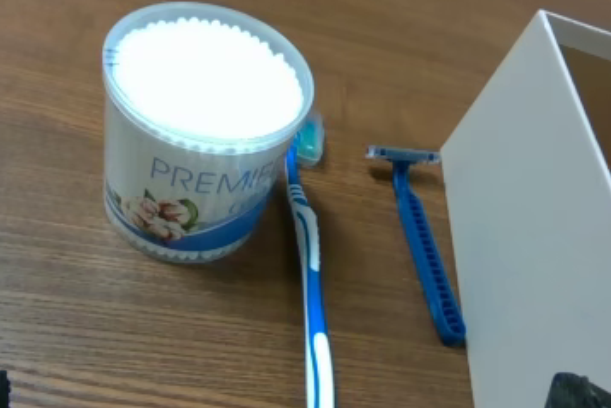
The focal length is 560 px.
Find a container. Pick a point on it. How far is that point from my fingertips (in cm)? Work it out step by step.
Where the fingertips would meet: pixel (276, 400), depth ~ 9.5 cm
Container: pixel (186, 178), depth ~ 20.1 cm
Forward = object depth - fingertip depth = 20.1 - 9.5 = 10.6 cm
Right of the fingertips ~ -3.3 cm
Down from the fingertips ~ -4.3 cm
Distance = sqrt(forward**2 + right**2 + down**2) = sqrt(10.6**2 + (-3.3)**2 + (-4.3)**2) = 11.9 cm
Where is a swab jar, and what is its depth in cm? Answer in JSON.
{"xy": [205, 74], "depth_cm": 21.0}
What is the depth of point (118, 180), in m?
0.220
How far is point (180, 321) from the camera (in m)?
0.232
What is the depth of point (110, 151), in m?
0.213
